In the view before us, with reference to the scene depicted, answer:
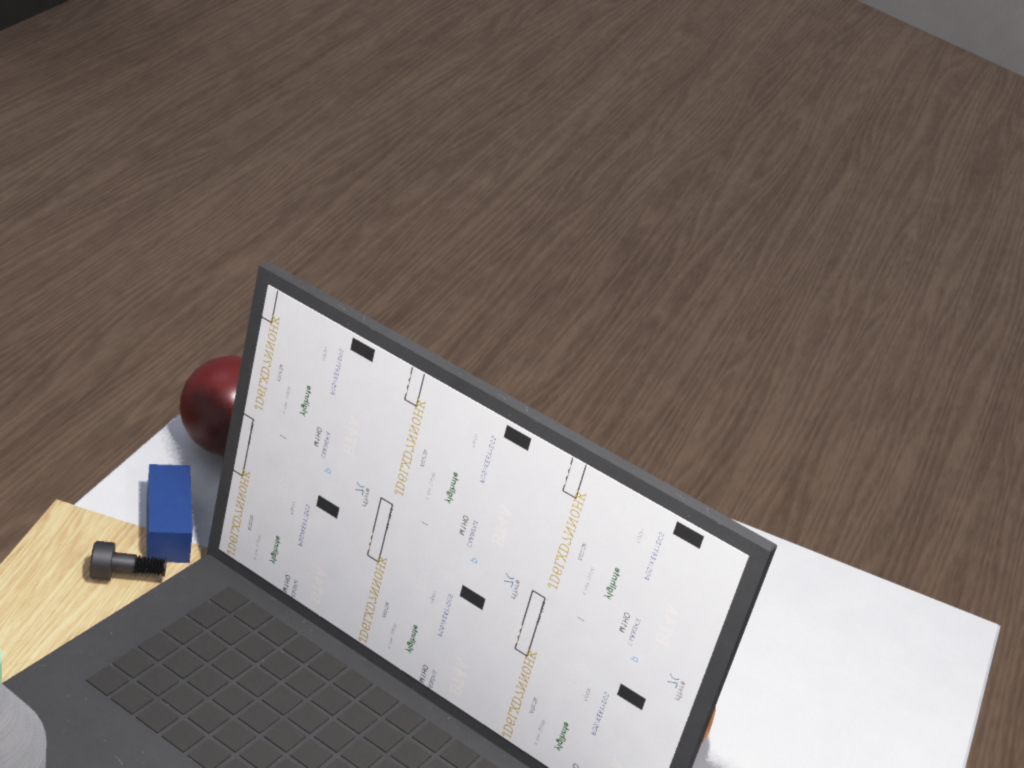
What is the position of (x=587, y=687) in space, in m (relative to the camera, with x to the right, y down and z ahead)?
(0.039, 0.158, 0.858)

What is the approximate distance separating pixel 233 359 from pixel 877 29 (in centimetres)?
311.5

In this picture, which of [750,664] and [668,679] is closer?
[668,679]

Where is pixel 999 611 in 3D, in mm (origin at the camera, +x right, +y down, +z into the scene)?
(629, 293, 2122)

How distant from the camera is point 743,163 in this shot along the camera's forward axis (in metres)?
3.125

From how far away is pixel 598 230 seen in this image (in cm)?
279.3

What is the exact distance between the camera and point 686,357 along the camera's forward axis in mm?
2502

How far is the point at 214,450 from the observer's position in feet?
3.520

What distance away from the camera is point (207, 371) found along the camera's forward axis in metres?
1.066

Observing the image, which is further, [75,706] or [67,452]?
[67,452]

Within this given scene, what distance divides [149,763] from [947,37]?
3443 millimetres

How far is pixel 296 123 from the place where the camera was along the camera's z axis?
2.922 metres

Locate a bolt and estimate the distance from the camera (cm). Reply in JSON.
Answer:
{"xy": [121, 562], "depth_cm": 97.0}

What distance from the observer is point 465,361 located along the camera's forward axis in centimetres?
238.2

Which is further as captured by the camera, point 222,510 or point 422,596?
point 222,510

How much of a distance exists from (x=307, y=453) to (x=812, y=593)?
0.369 metres

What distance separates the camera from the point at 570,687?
864 mm

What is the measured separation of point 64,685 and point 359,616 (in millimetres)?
165
